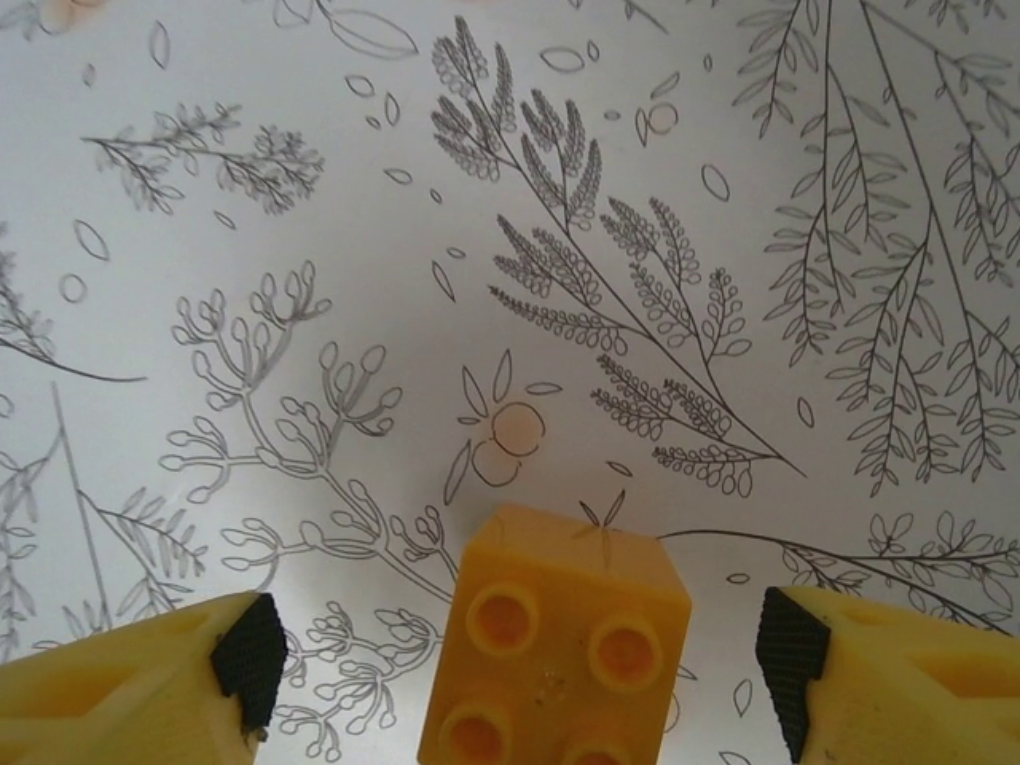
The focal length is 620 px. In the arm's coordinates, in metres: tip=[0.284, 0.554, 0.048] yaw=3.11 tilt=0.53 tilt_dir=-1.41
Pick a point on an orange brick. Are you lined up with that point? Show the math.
Orange brick: pixel (550, 662)
Where the gripper would land: (522, 619)
Error right in the image: about 0.004 m
Error up in the image: about -0.004 m
Image right, in the arm's axes = (cos(yaw), sin(yaw)) = (cos(3.11), sin(3.11)) = (-1.000, 0.032)
Image up, in the arm's axes = (-sin(yaw), cos(yaw)) = (-0.032, -1.000)
Move = error right * image right + error up * image up = 0.004 * (-1.000, 0.032) + (-0.004) * (-0.032, -1.000) = (-0.004, 0.004) m
Target = tip + move = (0.284, 0.554) + (-0.004, 0.004) = (0.280, 0.558) m
Length of the move = sqrt((-0.004)^2 + 0.004^2) = 0.006 m
Lined up (within 0.02 m)? 0.006 < 0.02, so yes
